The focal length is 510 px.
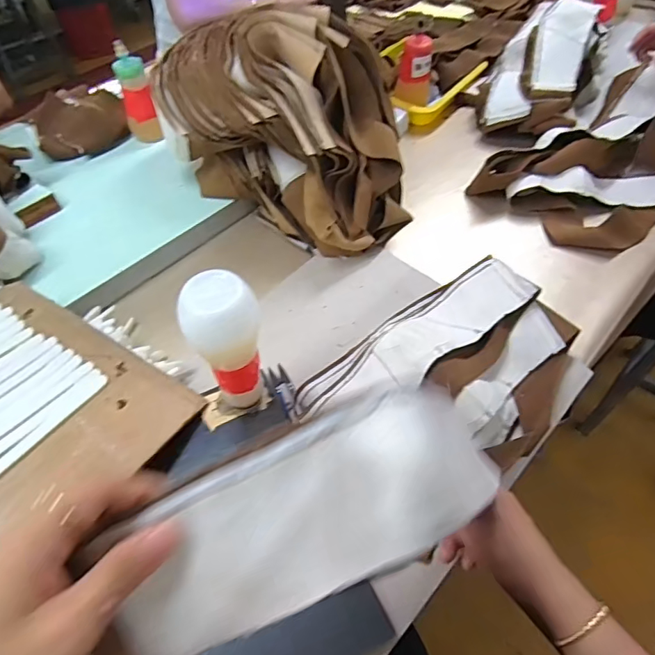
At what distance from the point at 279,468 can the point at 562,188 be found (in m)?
0.67

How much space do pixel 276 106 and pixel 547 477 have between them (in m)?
1.03

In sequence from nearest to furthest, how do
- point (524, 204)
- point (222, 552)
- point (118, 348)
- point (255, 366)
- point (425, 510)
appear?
point (222, 552)
point (425, 510)
point (255, 366)
point (118, 348)
point (524, 204)

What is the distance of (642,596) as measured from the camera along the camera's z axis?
42.44 inches

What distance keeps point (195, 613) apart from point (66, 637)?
0.06 meters

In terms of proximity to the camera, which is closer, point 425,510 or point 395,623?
point 425,510

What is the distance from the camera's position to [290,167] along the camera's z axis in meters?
0.73

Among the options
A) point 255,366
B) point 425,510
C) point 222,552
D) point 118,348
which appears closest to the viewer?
point 222,552

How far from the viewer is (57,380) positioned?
53.4 cm

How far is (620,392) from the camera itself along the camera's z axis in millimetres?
1260

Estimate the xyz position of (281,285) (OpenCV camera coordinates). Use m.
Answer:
(-0.064, -0.058, 0.705)

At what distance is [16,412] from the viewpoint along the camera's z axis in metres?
0.50

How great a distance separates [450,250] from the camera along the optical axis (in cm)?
76.4

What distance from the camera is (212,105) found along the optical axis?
0.69m

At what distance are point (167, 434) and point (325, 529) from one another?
318 mm

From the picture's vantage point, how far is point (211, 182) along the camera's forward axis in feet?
2.58

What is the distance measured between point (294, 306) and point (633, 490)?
3.250 feet

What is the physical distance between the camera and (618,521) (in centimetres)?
115.1

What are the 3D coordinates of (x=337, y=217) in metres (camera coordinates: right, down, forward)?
(0.014, -0.148, 0.687)

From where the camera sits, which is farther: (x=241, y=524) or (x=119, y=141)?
(x=119, y=141)

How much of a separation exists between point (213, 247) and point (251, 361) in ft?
1.00

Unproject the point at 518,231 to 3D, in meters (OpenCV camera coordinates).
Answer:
(0.283, -0.143, 0.750)

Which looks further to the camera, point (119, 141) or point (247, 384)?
point (119, 141)
